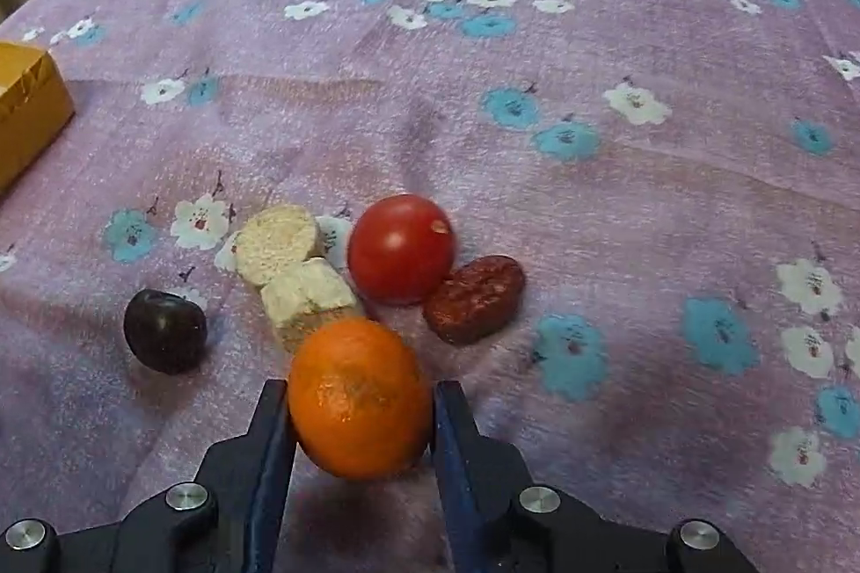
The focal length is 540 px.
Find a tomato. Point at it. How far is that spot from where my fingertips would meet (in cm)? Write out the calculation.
Where the fingertips would meet: at (360, 405), depth ~ 12.9 cm
Tomato: at (402, 246), depth ~ 13.7 cm
Forward = object depth - fingertip depth = 13.7 - 12.9 = 0.8 cm
Right of the fingertips ~ 1.1 cm
Down from the fingertips ~ -3.9 cm
Total distance = sqrt(forward**2 + right**2 + down**2) = sqrt(0.8**2 + 1.1**2 + (-3.9)**2) = 4.1 cm
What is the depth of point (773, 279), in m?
0.135
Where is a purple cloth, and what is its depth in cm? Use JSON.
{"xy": [744, 242], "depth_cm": 14.5}
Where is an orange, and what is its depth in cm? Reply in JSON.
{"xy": [358, 389], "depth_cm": 10.5}
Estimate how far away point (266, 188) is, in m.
0.190
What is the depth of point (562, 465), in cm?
11.9
